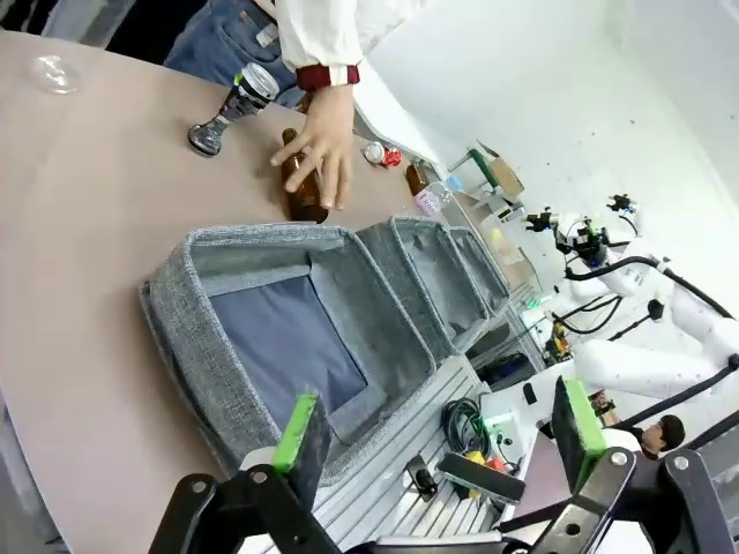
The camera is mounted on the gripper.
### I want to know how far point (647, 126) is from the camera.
270.2 cm

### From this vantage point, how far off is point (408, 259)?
56.8 cm

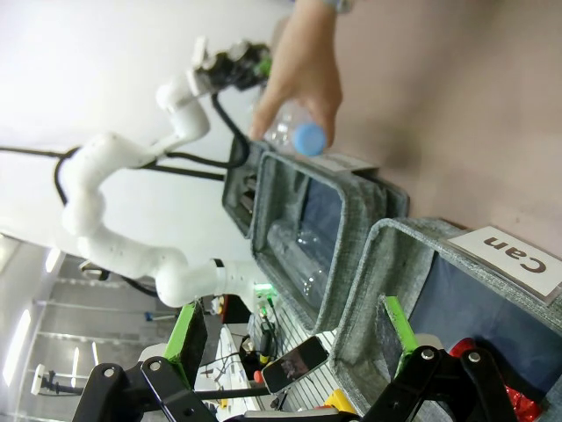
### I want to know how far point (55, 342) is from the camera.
292.2 cm

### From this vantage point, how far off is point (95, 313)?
349.4 cm

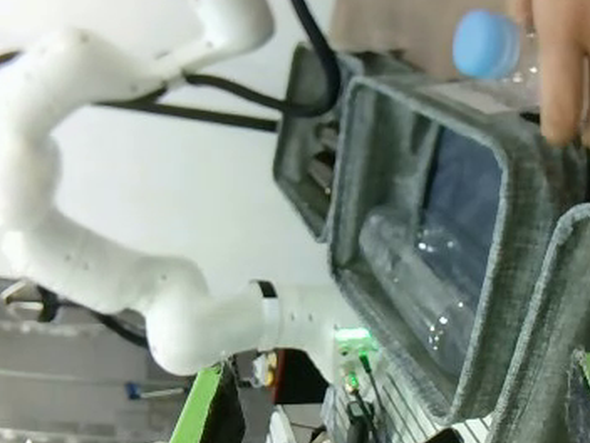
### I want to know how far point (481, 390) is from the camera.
40.7 cm

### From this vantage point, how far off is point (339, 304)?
106.1 cm

